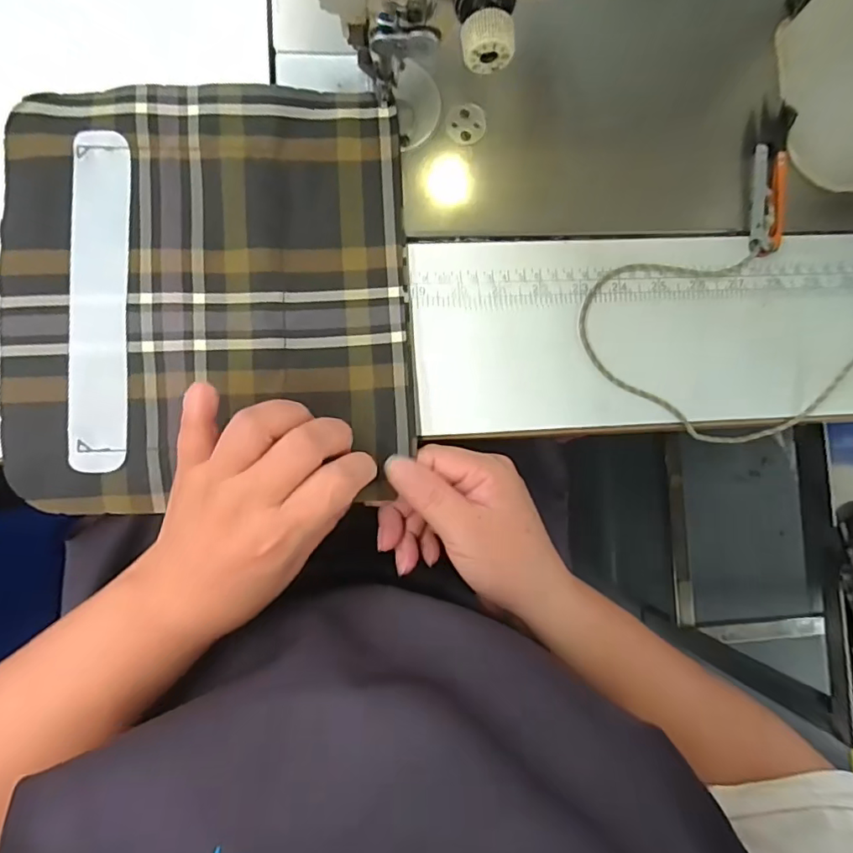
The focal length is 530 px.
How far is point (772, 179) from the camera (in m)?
0.336
